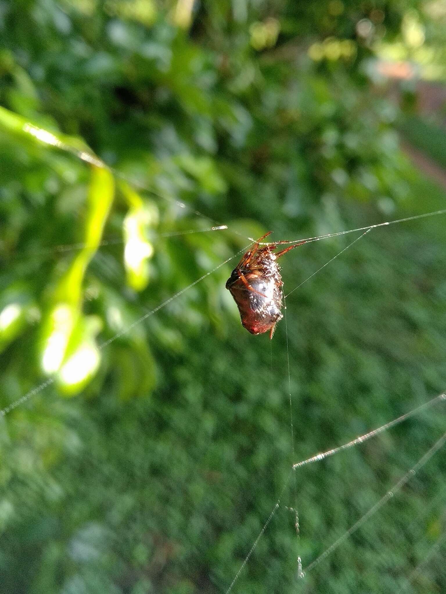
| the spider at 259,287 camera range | 9 cm |
